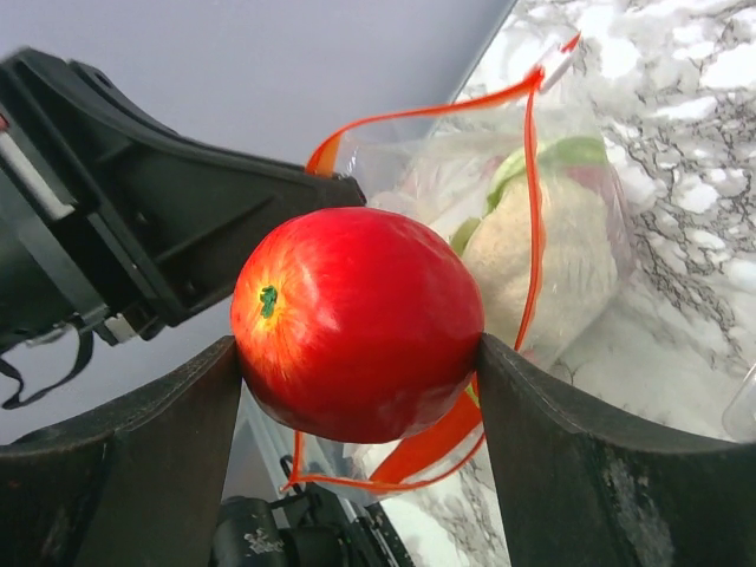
Prompt: gripper aperture needed for the food near 358,307? [inches]
Response: 2.8

Prompt: What's the camera depth reading for the food near 358,307? [inches]
Response: 4.6

